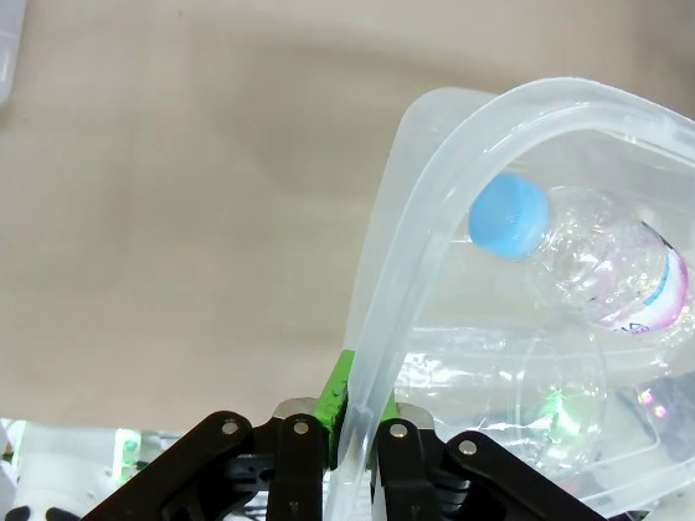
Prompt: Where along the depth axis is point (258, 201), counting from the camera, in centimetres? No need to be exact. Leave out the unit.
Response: 29

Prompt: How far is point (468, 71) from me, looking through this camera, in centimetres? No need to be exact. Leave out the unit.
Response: 28

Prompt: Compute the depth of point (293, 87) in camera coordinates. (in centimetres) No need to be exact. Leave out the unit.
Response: 27

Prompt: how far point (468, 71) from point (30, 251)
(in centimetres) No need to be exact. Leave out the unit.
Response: 32

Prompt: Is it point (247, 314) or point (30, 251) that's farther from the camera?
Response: point (247, 314)

